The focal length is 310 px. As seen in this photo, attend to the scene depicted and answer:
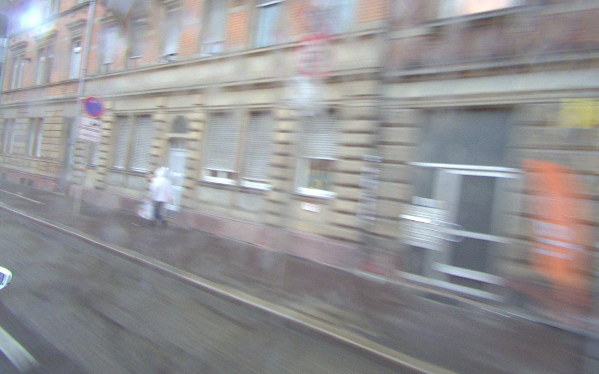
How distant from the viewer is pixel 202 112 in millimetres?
9192

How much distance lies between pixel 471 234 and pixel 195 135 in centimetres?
762

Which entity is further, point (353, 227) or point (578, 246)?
point (353, 227)

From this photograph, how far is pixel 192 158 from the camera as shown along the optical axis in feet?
30.4

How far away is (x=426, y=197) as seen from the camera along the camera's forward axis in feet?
19.8

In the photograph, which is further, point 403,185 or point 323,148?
point 323,148

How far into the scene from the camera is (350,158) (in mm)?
6690

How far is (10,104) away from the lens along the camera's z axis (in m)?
17.3

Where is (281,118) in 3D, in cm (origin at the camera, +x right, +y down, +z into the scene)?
(-48, -183, 763)

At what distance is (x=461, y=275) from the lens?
5625 mm

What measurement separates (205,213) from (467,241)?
6629 mm

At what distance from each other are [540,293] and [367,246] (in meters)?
2.84

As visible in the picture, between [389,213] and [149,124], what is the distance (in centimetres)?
907

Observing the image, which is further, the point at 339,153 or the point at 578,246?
the point at 339,153

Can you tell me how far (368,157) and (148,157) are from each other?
822 centimetres

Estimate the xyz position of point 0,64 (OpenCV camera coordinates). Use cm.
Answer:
(-1860, -779, 1906)

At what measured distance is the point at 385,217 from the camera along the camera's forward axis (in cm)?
621

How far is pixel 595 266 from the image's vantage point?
14.9 feet

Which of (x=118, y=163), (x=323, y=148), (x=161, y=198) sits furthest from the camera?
(x=118, y=163)

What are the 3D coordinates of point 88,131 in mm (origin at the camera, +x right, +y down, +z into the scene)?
(-6181, -1772, 8943)

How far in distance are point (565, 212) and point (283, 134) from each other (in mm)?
5519

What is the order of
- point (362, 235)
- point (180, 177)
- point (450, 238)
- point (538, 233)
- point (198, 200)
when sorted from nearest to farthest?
point (538, 233)
point (450, 238)
point (362, 235)
point (198, 200)
point (180, 177)

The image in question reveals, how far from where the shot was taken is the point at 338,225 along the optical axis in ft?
22.2
